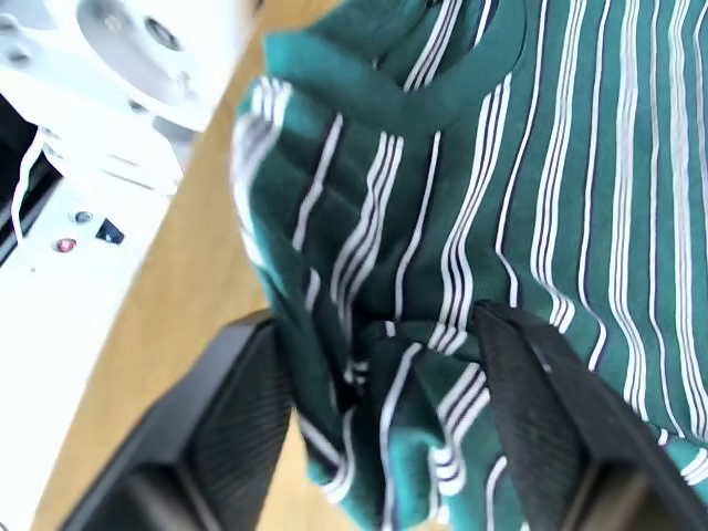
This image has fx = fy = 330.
What's the distance from my viewpoint to the point at (513, 456)?

7.3 cm

Please estimate how far the point at (464, 341) lies from the point at (439, 423).

2.8 cm

please estimate depth for the point at (439, 423)

8.0 cm

